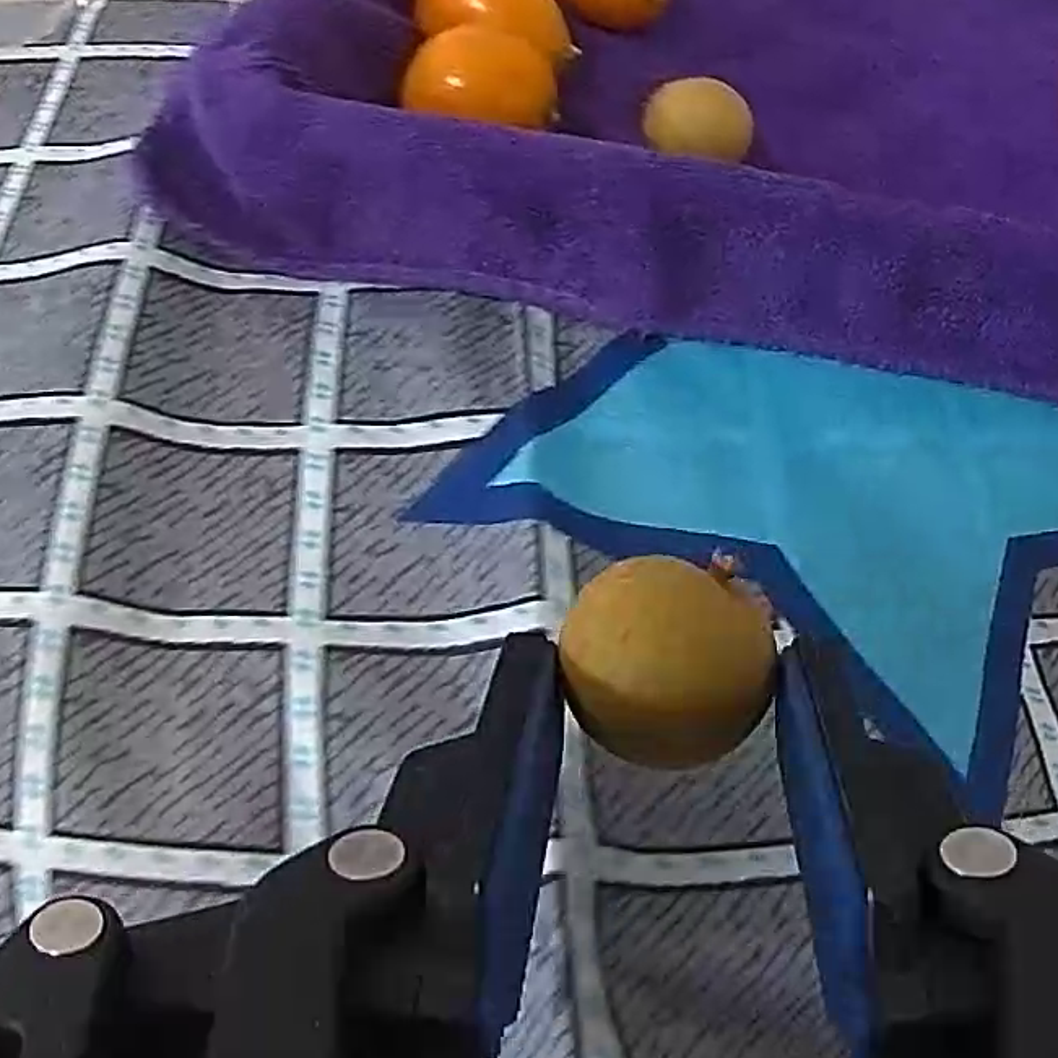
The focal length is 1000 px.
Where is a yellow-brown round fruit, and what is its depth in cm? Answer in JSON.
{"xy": [668, 660], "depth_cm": 10.6}
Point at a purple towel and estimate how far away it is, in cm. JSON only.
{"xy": [847, 242], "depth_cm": 18.5}
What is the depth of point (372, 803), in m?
0.13
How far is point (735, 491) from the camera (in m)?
0.18
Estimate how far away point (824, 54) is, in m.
0.28
